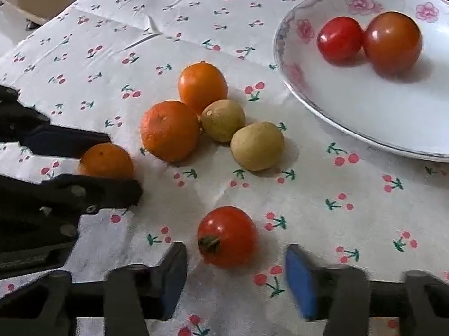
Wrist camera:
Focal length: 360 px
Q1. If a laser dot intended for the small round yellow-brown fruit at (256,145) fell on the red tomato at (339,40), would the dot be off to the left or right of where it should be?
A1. right

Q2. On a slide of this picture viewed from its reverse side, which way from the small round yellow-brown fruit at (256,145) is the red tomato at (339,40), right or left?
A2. left

